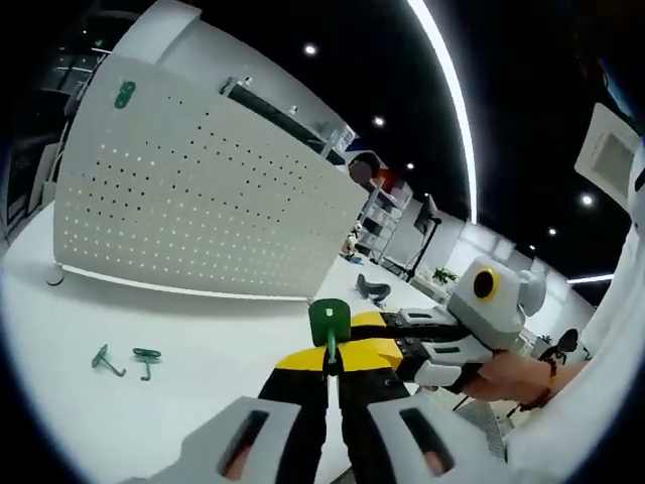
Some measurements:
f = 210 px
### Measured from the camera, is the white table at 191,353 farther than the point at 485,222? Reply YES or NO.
NO

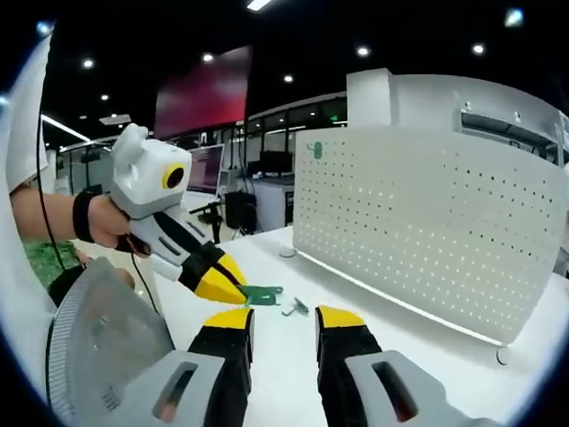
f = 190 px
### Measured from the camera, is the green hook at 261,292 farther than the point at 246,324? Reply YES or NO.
YES

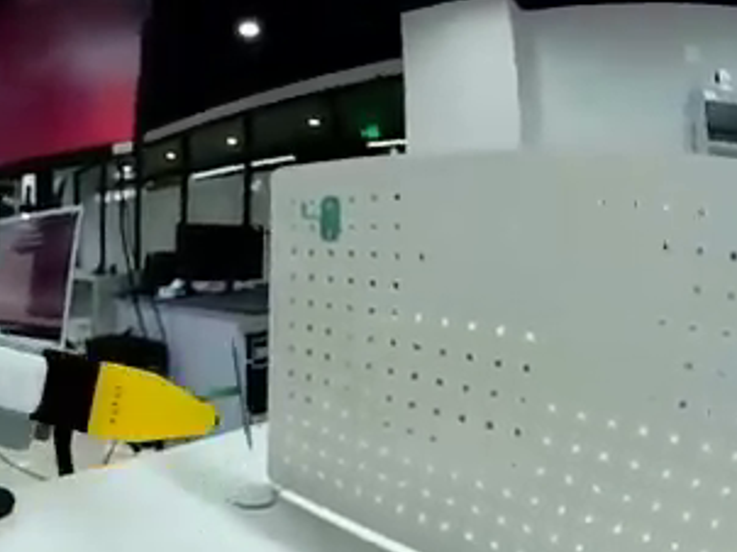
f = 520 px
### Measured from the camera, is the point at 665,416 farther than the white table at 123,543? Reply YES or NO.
NO

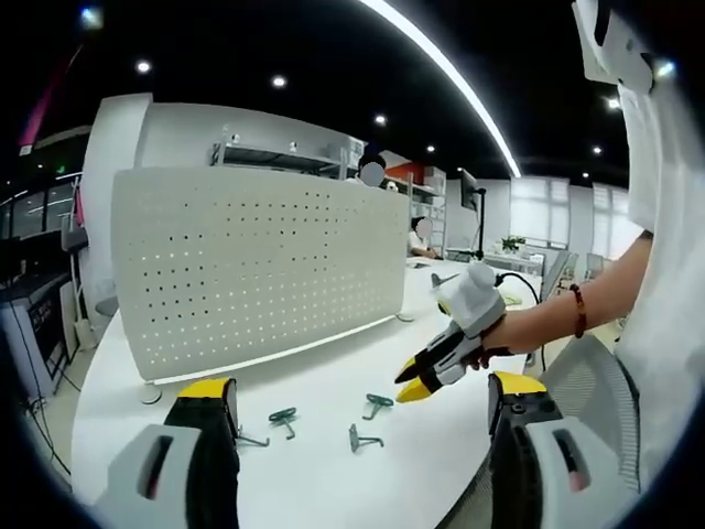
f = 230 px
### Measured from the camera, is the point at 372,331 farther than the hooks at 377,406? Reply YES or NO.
YES

